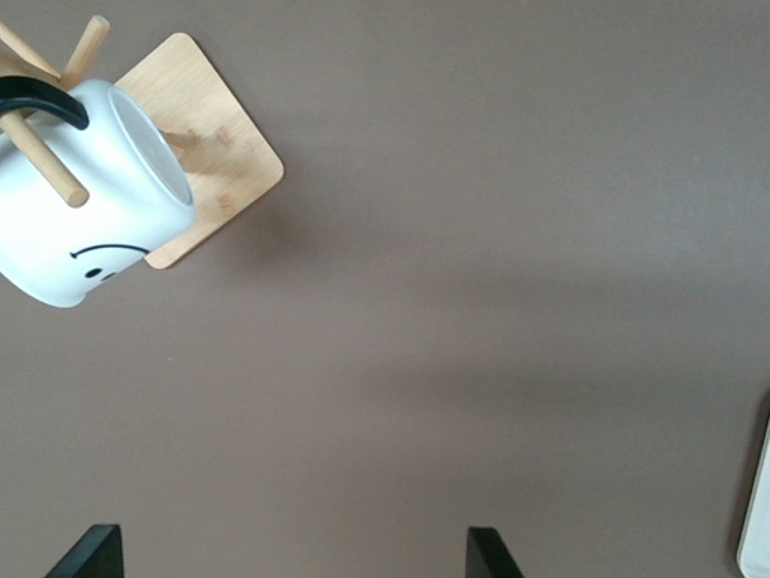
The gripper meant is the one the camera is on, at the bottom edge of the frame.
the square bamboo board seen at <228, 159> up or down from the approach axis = up
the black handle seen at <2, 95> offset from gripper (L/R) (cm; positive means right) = -13
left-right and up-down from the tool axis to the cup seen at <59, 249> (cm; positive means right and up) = (-12, 9)
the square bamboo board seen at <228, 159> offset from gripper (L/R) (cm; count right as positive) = -9
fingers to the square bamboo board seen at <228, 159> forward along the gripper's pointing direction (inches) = 15
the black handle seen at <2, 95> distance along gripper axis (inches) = 3
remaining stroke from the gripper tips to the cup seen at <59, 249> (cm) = 12
